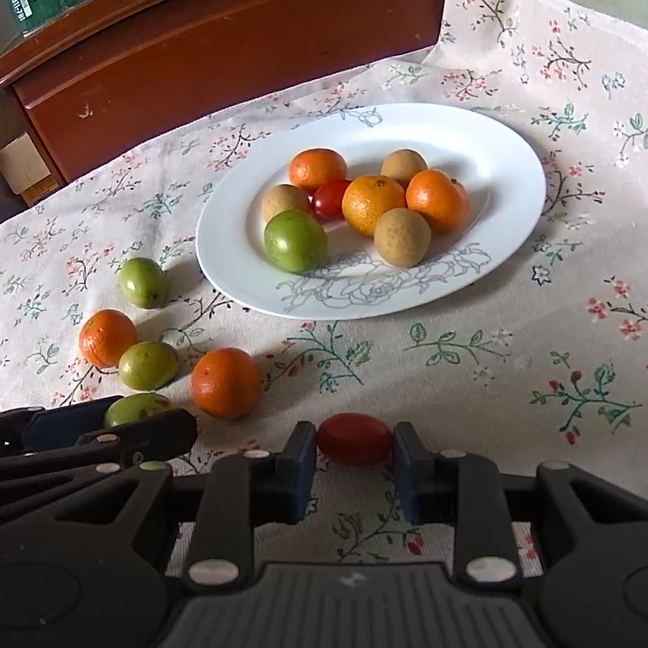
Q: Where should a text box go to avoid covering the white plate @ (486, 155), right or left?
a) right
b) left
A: b) left
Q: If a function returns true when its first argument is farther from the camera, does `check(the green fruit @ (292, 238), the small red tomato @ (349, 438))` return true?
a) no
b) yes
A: b) yes
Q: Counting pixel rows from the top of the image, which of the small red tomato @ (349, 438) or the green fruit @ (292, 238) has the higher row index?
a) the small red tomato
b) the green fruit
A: a) the small red tomato
